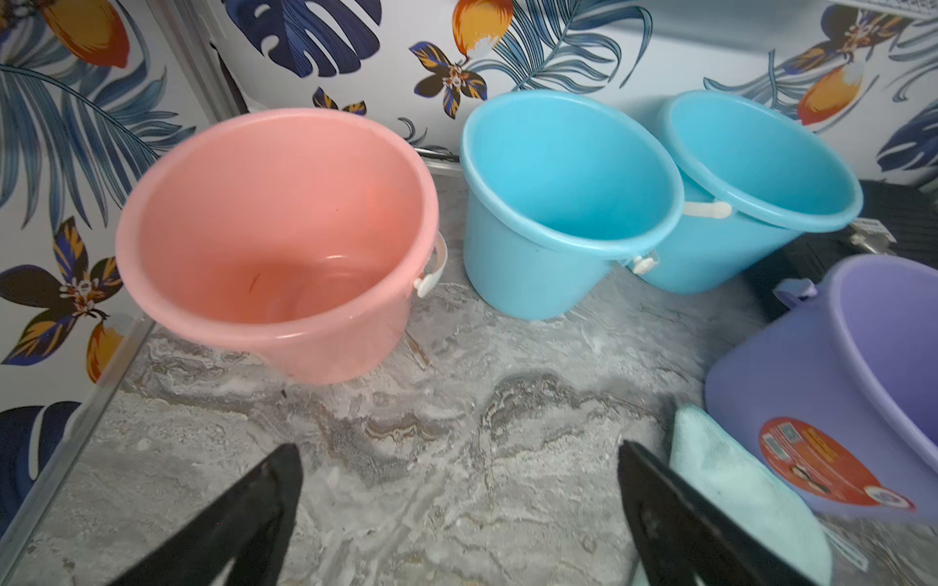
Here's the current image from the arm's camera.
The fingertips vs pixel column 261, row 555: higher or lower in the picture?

In the picture, the fingertips appear higher than pixel column 261, row 555.

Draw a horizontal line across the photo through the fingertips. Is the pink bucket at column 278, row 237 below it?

No.

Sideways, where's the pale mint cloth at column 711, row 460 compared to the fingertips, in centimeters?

24.5 cm to the right to line up with the pale mint cloth at column 711, row 460.

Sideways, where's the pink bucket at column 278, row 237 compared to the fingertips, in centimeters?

19.4 cm to the left to line up with the pink bucket at column 278, row 237.

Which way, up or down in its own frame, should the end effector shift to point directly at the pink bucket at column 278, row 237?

In the end effector's frame, the vertical direction toward the pink bucket at column 278, row 237 is down.

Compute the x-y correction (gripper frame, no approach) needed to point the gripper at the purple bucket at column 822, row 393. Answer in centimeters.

To line the gripper up with the purple bucket at column 822, row 393 in its own frame, it should move 27.5 cm to the right and 9.9 cm down.

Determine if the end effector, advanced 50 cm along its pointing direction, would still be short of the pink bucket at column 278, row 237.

no

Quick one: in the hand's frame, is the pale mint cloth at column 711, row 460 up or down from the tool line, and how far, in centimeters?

In the gripper's own frame, the vertical correction needed to align with the pale mint cloth at column 711, row 460 is 20.8 cm down.

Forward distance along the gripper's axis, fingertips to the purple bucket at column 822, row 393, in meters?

0.124 m.

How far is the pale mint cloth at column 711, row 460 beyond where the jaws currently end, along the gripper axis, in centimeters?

Still 15.0 cm.

